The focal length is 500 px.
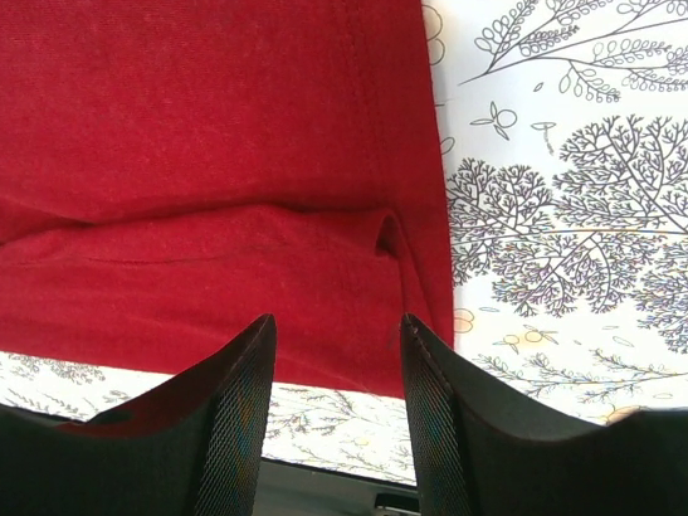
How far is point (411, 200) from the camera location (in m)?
0.17

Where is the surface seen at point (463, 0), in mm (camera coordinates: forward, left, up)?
(129, -31, 67)

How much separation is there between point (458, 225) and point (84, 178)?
14.7 centimetres

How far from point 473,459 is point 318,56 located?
121 mm

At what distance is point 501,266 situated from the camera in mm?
183

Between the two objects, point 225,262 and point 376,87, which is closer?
point 376,87

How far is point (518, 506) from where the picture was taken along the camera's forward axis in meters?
0.06

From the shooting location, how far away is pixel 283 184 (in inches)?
7.01

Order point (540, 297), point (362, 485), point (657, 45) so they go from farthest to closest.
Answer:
point (362, 485)
point (540, 297)
point (657, 45)

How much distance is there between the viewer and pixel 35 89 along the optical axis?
178mm

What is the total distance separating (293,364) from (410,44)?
0.15 metres

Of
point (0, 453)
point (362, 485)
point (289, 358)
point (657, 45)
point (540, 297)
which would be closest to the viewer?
point (0, 453)

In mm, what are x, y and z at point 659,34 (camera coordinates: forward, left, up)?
(123, -79, 56)

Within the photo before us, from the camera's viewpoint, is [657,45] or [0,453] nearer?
[0,453]

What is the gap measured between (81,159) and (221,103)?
0.07m

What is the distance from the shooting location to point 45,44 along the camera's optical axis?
0.541 feet

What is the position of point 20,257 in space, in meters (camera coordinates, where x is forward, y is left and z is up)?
(0.217, 0.144, 0.000)

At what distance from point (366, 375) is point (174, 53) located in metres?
0.15

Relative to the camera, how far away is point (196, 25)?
0.15 metres

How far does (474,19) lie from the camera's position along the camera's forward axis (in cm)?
13.1

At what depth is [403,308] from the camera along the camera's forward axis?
202mm

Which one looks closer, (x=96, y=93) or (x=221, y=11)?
(x=221, y=11)

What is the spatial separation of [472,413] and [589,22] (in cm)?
10.6
